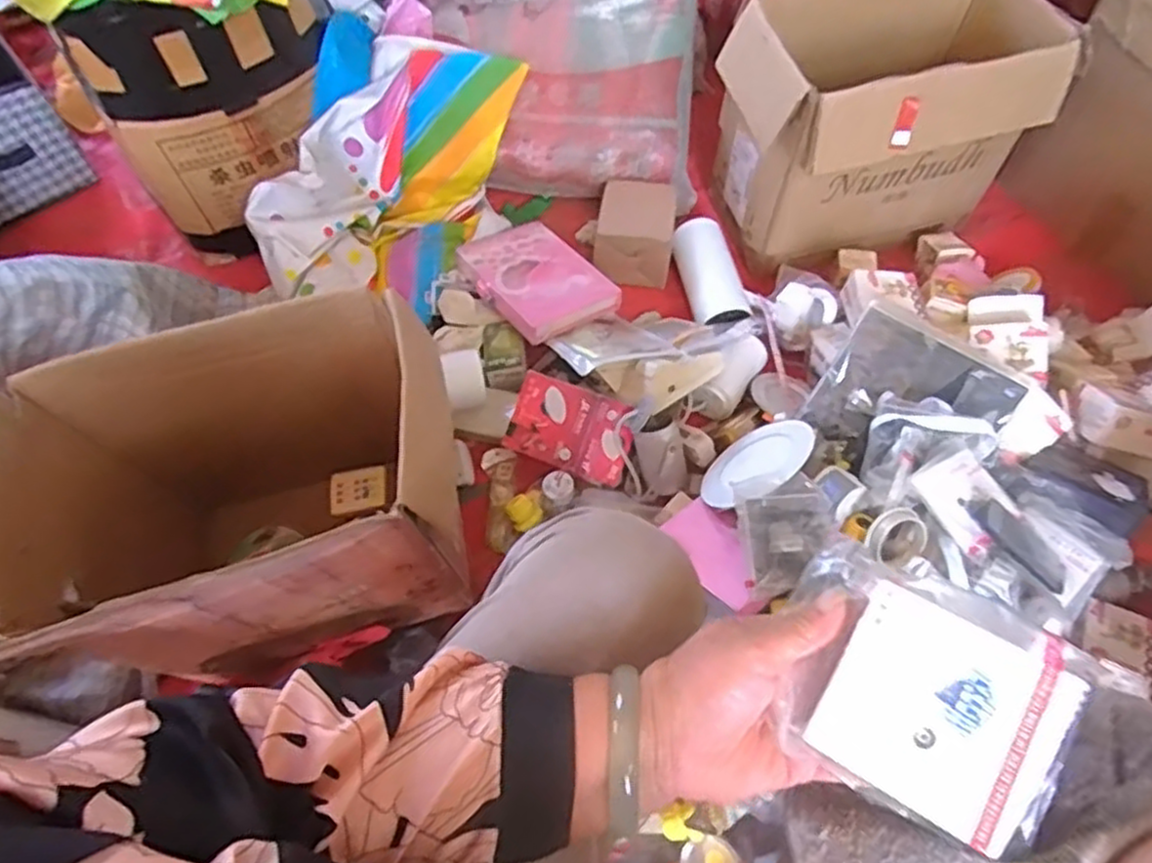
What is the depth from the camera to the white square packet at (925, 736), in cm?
33.4
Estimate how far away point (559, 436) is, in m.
0.90
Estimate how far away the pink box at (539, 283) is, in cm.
103.3
